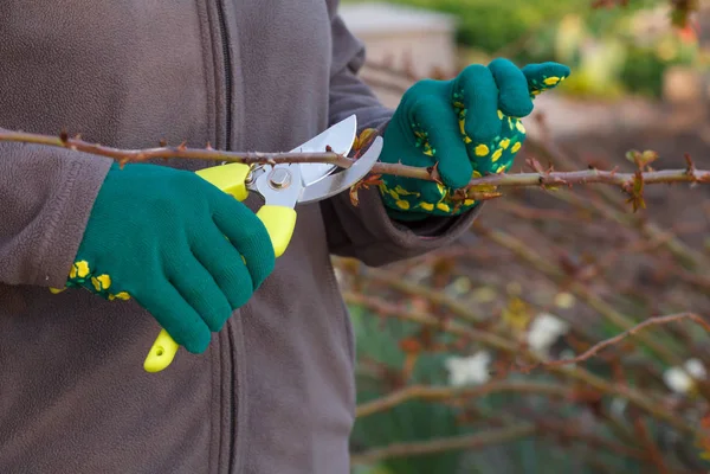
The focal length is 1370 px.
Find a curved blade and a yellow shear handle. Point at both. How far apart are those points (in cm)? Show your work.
Curved blade: at (343, 175), depth ≈ 85.1 cm
Yellow shear handle: at (266, 216), depth ≈ 83.6 cm
Difference across the image ≈ 5.3 cm
Depth difference = 85.1 - 83.6 = 1.5 cm
Total distance = sqrt(difference across the image^2 + depth difference^2) = sqrt(5.3^2 + 1.5^2) = 5.5 cm
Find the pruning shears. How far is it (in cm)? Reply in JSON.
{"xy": [281, 198], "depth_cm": 84.9}
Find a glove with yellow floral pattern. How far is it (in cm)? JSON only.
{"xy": [173, 250], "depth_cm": 77.8}
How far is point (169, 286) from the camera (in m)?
0.778
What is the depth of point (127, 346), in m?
0.874
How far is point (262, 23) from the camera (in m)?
0.927
